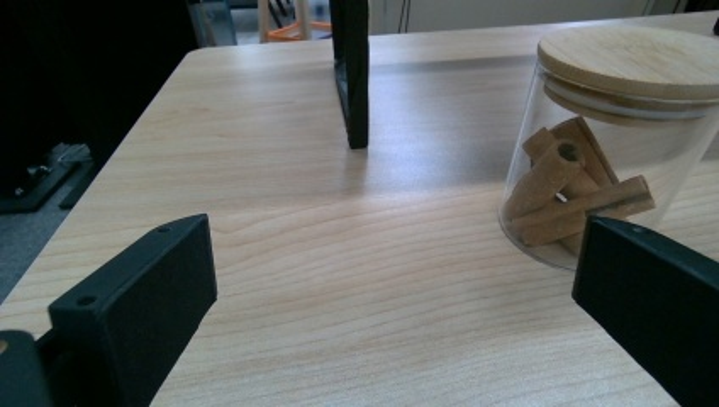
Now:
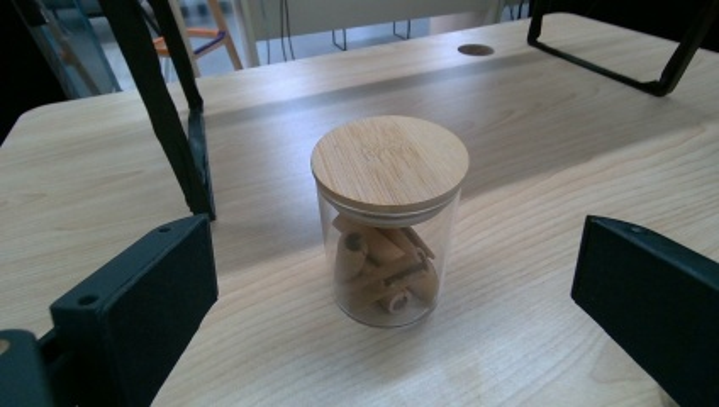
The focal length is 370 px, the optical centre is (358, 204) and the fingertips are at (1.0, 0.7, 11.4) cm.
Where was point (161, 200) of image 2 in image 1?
[311, 126]
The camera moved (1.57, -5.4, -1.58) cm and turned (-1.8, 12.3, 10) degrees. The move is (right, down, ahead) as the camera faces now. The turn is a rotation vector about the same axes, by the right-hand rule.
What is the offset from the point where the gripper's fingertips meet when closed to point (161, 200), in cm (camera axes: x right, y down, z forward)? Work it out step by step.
In image 1: (311, 126)
Lens distortion: small
With the camera's turn undone = (311, 126) rotated by (1.8, -12.3, -10) degrees = (211, 126)
Parallax in y = 126 - 200 = -74 px
Pixels from centre = 126 - 204 = -78 px
Depth = (focal length · move down - pixels from centre · move ahead) / parallax = (370 · (-5.4) - (-78) · (-1.58)) / (-74) = (-1998 - 123.24) / (-74) = -2121.24 / (-74) = 28.7 cm
Right of the camera = (x - centre x) · depth / focal length = (161 - 358) · 28.7 / 370 = -15.3 cm
Down from the camera = (y - centre y) · depth / focal length = (200 - 204) · 28.7 / 370 = -0.3 cm
Offset = (right, down, depth) - fingertips = (-15.3, -0.3, 28.7) - (1.0, 0.7, 11.4) = (-16.3, -1.0, 17.3) cm
Between the fingers? no
